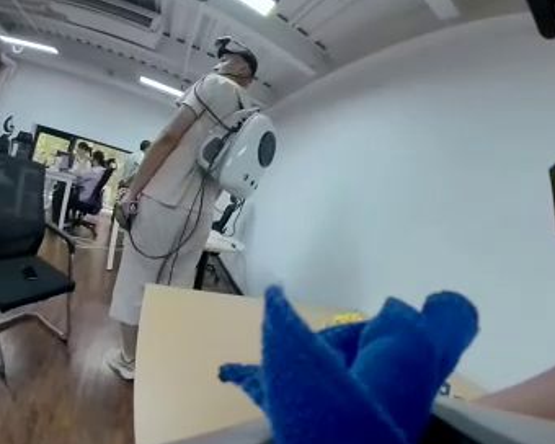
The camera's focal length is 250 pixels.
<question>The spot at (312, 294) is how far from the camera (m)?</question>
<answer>I'd estimate 1.580 meters.</answer>
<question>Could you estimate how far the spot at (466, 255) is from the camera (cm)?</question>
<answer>I'd estimate 76.2 centimeters.</answer>
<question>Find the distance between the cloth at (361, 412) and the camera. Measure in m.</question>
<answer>It's 0.051 meters away.</answer>
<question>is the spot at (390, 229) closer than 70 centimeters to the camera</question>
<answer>nope</answer>
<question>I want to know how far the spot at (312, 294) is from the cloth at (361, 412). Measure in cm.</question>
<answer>Just about 159.9 centimeters.</answer>
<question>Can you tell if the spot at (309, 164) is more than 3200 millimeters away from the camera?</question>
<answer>nope</answer>
